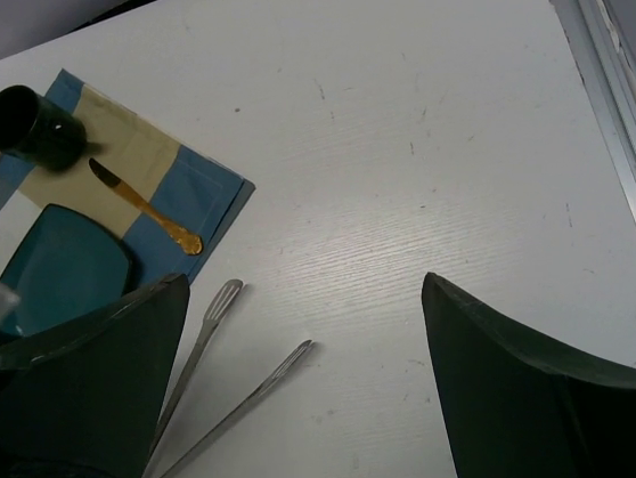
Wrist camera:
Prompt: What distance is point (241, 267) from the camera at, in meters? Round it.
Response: Approx. 0.52 m.

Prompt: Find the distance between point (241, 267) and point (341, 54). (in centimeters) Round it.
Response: Approx. 29 cm.

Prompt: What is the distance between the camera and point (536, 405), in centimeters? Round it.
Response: Approx. 8 cm.

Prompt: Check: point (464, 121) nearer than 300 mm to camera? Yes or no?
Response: No.

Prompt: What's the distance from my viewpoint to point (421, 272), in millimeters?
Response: Approx. 464 mm.

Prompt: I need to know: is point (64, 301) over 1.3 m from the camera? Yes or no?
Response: No.

